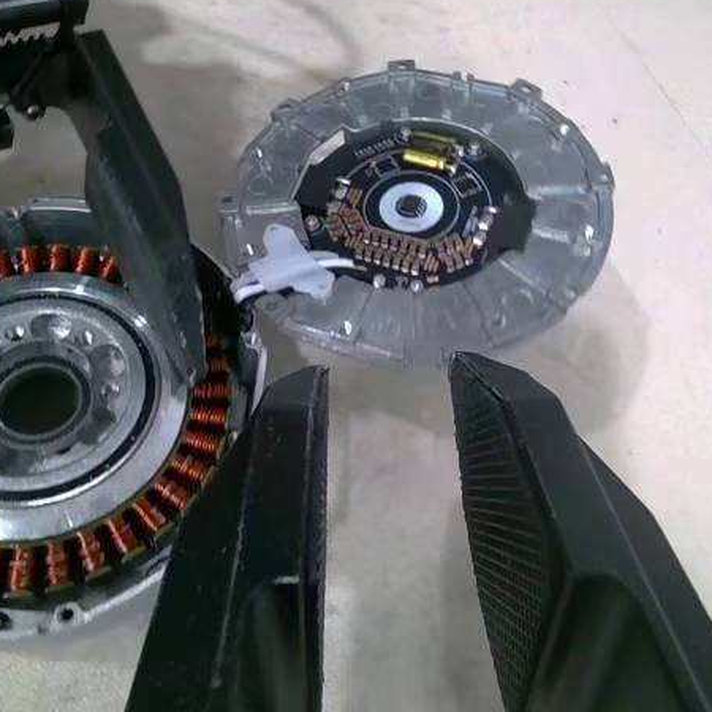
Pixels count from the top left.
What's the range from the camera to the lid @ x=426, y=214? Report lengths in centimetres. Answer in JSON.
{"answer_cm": 15.0}
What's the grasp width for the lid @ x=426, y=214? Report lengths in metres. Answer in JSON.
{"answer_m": 0.088}
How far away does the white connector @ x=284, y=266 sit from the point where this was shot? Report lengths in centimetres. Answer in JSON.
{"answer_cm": 14.0}
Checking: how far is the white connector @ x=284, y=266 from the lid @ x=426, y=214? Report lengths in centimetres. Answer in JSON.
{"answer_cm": 3.7}
